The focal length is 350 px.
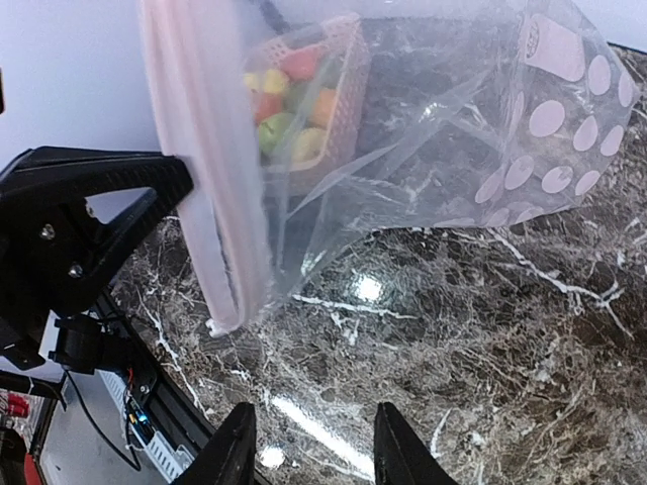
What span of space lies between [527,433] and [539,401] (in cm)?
3.1

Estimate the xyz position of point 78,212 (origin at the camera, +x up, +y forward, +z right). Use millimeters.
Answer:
(13, 128, -104)

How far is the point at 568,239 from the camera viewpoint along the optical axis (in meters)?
0.276

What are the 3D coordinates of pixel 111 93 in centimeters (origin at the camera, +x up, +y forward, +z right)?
(27.9, 53.0, -37.8)

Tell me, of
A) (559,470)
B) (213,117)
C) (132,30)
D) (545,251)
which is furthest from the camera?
(132,30)

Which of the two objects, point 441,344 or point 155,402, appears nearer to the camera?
point 441,344

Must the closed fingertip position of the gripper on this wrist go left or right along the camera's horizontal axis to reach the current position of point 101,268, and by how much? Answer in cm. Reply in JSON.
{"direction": "left", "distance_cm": 9.0}

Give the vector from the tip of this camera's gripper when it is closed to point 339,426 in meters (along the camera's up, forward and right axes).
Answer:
(-0.134, 0.224, 0.025)

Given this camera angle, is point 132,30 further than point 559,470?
Yes

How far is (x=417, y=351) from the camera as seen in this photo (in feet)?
1.028

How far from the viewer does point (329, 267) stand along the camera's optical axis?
39.7cm

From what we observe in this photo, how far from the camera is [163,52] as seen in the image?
0.096 metres

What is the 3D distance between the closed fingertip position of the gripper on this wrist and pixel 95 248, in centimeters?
12.0

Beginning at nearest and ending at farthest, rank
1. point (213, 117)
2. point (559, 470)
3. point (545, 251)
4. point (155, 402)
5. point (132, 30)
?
point (213, 117)
point (559, 470)
point (545, 251)
point (155, 402)
point (132, 30)

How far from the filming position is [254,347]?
0.403 meters

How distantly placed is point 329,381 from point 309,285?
113 mm

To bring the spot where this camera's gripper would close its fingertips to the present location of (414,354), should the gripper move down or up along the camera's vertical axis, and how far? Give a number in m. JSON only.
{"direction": "down", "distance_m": 0.055}

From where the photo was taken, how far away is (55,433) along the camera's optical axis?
1.830ft

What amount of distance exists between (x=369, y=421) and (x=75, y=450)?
0.628 m

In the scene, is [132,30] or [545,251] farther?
[132,30]

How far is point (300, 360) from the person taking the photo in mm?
368

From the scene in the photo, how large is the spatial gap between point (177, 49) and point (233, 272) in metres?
0.094

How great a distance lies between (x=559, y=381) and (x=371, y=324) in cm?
19.6

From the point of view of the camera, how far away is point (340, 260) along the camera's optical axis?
39.4cm

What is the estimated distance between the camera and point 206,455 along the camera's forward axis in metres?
0.065

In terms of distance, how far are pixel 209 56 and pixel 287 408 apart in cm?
34.9

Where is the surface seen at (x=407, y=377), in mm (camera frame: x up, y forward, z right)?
(-128, 307, 90)
